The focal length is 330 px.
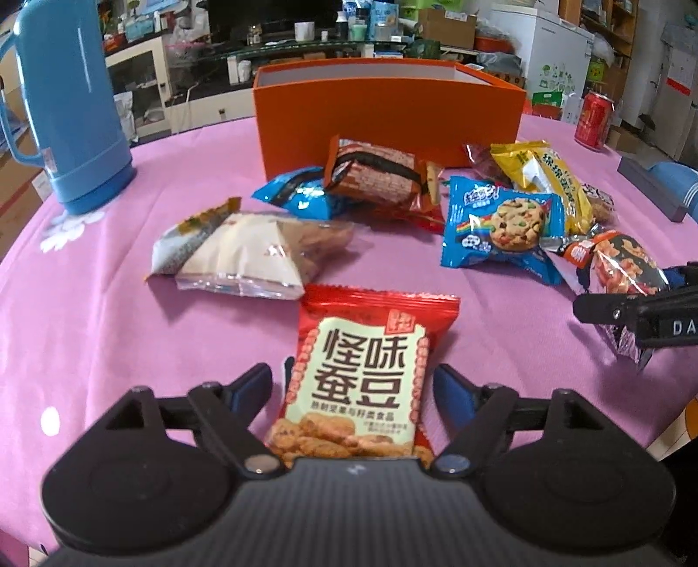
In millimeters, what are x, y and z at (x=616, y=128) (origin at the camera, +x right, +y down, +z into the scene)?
(2069, -1315, 1751)

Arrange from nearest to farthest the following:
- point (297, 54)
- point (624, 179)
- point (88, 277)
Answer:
1. point (88, 277)
2. point (624, 179)
3. point (297, 54)

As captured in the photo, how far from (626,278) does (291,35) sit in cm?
181.1

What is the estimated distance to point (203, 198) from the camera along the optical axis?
294 mm

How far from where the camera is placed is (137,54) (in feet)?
3.303

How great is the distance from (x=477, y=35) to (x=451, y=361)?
198.8 cm

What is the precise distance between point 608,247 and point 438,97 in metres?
0.208

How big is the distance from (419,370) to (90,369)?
209 millimetres

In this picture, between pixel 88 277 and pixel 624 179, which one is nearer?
pixel 88 277

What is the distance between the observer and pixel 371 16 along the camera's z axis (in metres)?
1.208

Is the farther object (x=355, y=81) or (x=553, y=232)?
(x=355, y=81)

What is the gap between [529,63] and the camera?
1336 millimetres

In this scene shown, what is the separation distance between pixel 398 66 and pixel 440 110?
169 millimetres

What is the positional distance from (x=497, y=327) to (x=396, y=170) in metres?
0.134

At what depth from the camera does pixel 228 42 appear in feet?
4.105

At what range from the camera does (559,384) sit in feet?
0.538

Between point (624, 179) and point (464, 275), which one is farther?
point (624, 179)

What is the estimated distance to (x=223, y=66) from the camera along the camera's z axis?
1.288 m

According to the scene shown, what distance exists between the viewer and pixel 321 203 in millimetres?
232

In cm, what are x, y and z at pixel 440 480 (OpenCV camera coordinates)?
(1.6, 3.9, 5.6)

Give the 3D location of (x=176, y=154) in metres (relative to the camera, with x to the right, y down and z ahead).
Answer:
(-0.266, -0.199, 0.387)

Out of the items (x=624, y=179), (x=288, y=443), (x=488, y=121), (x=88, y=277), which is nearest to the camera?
(x=288, y=443)

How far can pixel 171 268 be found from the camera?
0.179 m
